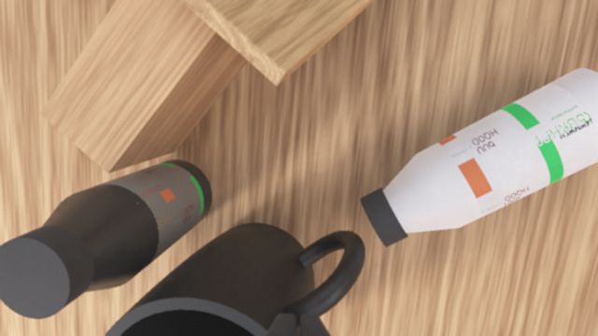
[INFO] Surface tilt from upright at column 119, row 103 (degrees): 90 degrees
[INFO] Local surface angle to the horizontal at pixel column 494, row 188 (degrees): 13 degrees
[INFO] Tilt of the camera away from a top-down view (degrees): 13 degrees
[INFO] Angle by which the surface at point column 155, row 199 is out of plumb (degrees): 0 degrees
